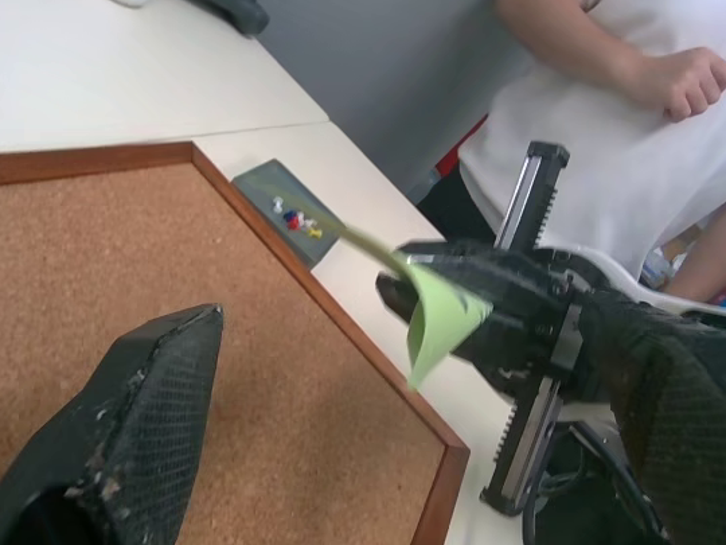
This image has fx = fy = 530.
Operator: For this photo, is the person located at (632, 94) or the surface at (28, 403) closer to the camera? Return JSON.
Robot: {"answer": "surface at (28, 403)"}
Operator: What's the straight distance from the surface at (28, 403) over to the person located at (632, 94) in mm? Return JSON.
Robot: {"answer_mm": 767}
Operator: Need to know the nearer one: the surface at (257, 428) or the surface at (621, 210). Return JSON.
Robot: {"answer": "surface at (257, 428)"}
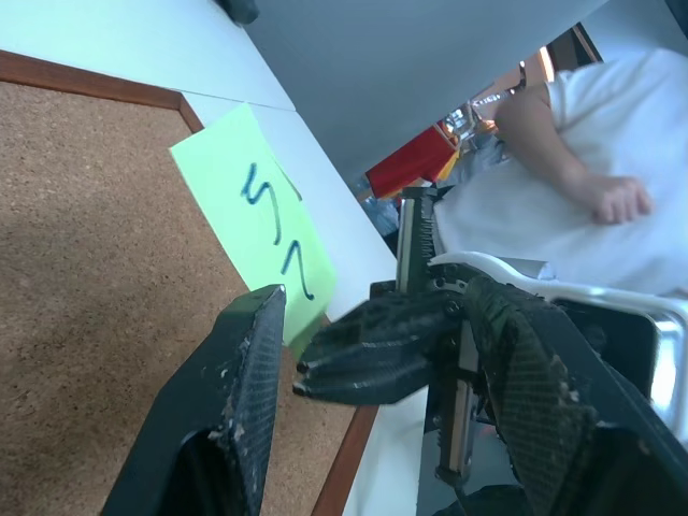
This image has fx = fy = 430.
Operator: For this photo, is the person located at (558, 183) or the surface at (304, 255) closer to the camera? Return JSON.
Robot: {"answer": "surface at (304, 255)"}
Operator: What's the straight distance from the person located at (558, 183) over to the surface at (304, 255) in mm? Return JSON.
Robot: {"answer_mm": 780}
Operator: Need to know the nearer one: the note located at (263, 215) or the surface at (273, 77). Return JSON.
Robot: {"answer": "note located at (263, 215)"}
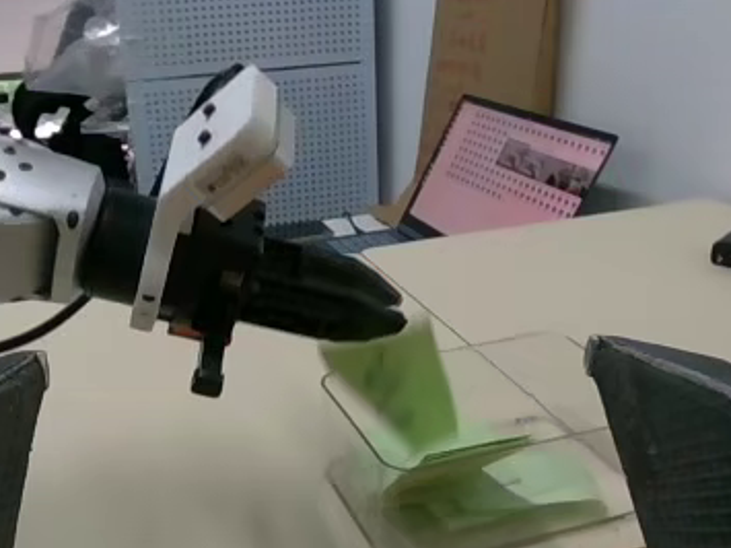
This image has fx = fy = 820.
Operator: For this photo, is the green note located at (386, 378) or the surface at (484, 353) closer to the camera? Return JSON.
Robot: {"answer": "green note located at (386, 378)"}
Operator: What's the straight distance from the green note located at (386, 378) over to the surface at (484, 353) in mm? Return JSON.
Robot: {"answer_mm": 175}
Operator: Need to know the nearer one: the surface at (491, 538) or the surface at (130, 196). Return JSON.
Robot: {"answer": "surface at (130, 196)"}
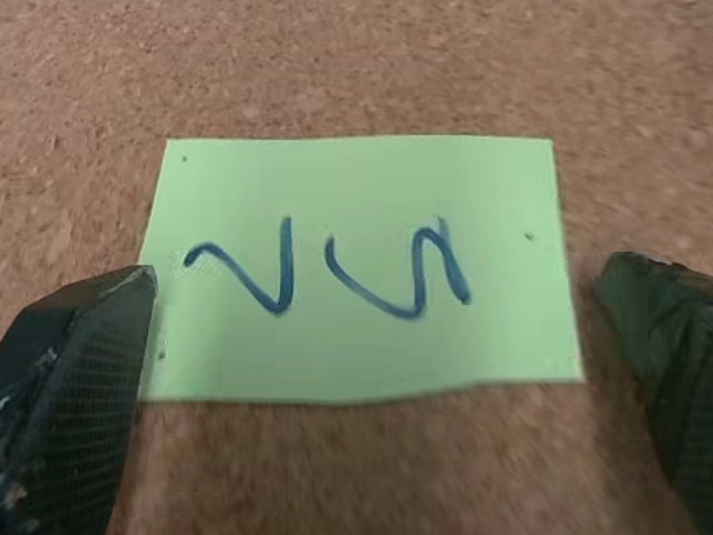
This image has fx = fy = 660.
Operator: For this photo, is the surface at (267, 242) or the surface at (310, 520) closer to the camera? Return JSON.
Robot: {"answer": "surface at (310, 520)"}
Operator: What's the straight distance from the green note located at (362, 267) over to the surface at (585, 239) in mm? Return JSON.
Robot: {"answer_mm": 39}
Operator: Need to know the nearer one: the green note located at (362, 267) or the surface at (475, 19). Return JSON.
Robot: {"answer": "green note located at (362, 267)"}
